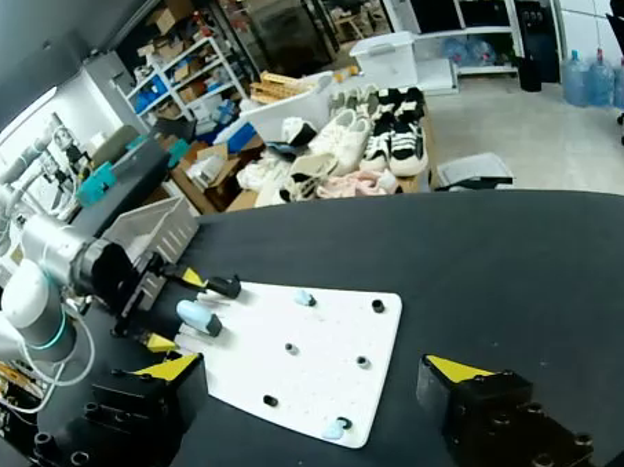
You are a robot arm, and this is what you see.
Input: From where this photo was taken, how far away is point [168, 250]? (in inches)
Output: Around 20.4 inches.
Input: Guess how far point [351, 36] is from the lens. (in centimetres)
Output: Around 462.8 centimetres.
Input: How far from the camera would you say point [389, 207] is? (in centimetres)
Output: Around 39.7 centimetres.
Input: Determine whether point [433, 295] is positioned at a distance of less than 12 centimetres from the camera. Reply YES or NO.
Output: NO.
